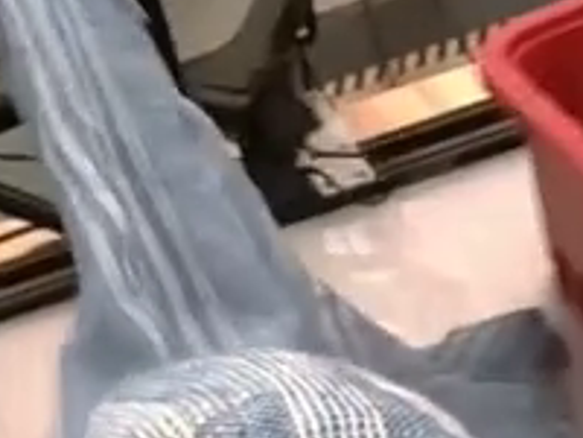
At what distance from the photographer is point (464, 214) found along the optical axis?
0.893 m

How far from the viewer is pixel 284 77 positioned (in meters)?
0.850

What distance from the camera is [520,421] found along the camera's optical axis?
25.21 inches

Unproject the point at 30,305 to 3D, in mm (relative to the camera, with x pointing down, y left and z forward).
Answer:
(83, 254, 892)

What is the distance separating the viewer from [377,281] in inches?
32.96

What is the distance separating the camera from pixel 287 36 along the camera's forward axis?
0.850 meters

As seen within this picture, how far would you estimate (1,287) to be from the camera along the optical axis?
89.9 cm

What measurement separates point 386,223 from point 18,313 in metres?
0.362

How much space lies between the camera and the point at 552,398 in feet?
2.192

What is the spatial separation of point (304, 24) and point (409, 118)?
7.47 inches

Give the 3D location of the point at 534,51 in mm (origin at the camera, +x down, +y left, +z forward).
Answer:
(-110, -157, 651)

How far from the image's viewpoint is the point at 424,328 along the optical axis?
0.777 m

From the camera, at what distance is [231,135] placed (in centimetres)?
86.1

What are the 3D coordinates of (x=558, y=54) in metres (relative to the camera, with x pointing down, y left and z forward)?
(-0.108, -0.174, 0.657)

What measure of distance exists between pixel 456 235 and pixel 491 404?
0.804 feet

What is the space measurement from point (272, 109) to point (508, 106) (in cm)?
27.7
